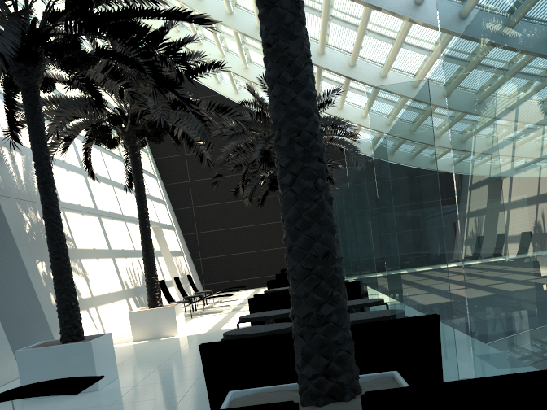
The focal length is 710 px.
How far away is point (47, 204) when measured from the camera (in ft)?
31.2

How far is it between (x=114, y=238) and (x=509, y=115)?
1870 cm

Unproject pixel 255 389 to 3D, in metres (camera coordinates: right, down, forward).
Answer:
(-0.10, 1.07, 4.05)

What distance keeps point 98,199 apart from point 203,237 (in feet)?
44.4

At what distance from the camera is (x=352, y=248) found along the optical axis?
11.6 metres

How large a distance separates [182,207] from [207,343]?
29.8 meters

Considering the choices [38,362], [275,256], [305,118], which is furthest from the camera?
[275,256]

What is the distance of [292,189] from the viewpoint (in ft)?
12.0

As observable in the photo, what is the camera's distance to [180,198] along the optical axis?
3434cm

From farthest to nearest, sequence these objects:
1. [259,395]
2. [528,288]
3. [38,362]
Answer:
[38,362] → [259,395] → [528,288]

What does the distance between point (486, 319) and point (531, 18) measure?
4.16 ft

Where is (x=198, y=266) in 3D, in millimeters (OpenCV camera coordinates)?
(-3611, 2934, 34090)

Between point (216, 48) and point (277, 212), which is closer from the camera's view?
point (216, 48)

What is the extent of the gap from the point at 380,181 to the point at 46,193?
17.3 ft

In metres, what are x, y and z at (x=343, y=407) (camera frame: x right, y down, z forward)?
(0.35, 0.99, 3.39)

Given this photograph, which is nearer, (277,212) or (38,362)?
(38,362)

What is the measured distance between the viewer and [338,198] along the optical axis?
11.6 m

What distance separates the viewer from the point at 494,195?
3.11 metres

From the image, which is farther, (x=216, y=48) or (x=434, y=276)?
(x=216, y=48)

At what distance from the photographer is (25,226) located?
1426 cm

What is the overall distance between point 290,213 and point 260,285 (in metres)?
30.5

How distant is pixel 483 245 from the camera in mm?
3094

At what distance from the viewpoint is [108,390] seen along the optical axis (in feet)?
28.7
